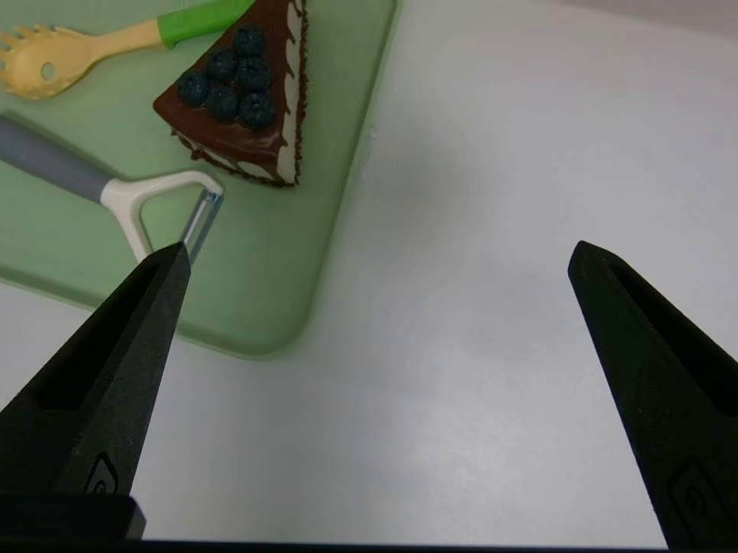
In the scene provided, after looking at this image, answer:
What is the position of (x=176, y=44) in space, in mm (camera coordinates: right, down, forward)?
(-109, -131, 275)

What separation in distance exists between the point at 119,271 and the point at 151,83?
0.359 ft

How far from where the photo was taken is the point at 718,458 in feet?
0.238

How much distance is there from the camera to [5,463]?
0.197 ft

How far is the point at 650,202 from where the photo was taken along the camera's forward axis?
0.267 m

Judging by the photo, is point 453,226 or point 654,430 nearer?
point 654,430

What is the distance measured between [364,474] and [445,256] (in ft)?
0.420

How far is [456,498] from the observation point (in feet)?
0.896

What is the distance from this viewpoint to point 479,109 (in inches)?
10.63

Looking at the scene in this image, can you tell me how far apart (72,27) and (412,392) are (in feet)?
0.940

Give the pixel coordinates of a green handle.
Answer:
[200, 21]

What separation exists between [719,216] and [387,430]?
0.204 meters

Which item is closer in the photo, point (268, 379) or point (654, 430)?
point (654, 430)

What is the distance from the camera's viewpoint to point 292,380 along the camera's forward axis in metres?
0.277

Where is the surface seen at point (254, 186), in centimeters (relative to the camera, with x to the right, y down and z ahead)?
(-6.4, -5.0, 27.5)

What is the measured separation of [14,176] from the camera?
11.09 inches

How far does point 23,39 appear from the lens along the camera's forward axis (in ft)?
0.885

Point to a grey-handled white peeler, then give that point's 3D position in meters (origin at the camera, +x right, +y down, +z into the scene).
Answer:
[85, 180], at (-0.155, -0.053, 0.263)
